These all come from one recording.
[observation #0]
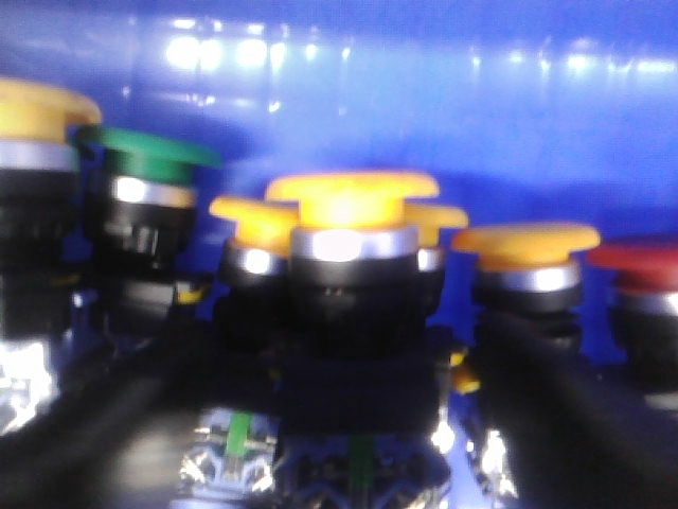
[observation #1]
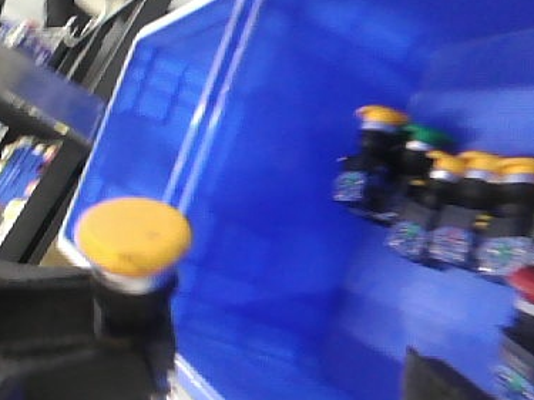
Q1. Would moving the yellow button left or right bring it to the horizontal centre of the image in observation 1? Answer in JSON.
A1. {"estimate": "right"}

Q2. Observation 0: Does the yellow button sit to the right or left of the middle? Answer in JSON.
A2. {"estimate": "right"}

